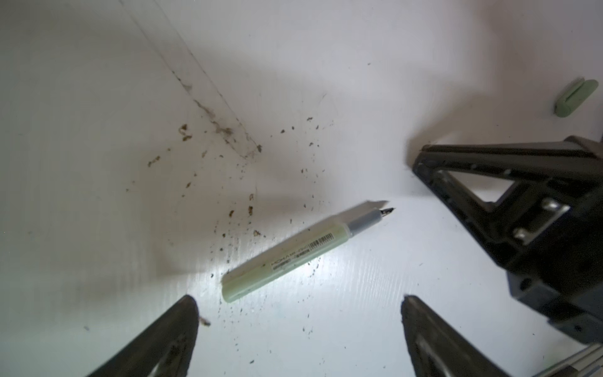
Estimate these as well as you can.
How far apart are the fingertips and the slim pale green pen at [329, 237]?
5.1 cm

